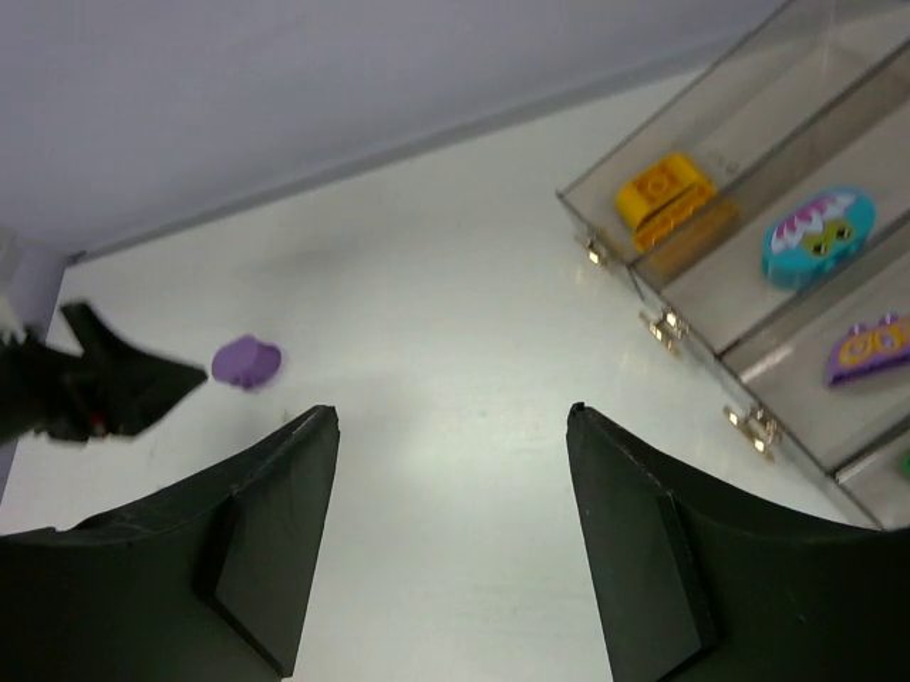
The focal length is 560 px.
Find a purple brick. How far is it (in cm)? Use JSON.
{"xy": [868, 348], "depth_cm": 30.3}
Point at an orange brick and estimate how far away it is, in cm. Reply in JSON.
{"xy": [664, 195], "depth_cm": 39.8}
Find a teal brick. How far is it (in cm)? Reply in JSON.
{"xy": [816, 237], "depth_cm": 33.2}
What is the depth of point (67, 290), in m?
0.809
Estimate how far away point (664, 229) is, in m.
0.392
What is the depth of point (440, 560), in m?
0.413
